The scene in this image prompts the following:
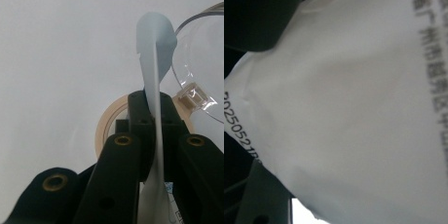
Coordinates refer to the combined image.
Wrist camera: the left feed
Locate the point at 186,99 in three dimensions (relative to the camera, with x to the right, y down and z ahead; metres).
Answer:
(0.058, -0.010, 0.160)

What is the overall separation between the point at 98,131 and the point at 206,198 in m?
0.119

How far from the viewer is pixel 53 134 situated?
10.29 inches

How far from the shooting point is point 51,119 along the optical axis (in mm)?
263

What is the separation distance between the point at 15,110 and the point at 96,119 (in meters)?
0.098

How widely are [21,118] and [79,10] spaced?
0.154 metres

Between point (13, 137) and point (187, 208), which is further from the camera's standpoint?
point (13, 137)

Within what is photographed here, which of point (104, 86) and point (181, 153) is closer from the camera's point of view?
point (181, 153)

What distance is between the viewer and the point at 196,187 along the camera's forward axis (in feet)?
0.197

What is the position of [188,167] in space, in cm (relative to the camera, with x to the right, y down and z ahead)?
(2.5, 1.8, 6.6)

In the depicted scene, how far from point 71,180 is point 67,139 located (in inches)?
7.92

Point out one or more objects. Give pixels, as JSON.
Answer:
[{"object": "packet", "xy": [153, 60]}]

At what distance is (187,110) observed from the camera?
0.165 meters

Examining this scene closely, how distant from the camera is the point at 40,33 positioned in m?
0.277

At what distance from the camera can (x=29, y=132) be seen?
262 mm

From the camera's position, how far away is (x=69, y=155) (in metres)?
0.258

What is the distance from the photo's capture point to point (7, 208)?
25.3 cm

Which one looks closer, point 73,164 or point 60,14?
point 73,164
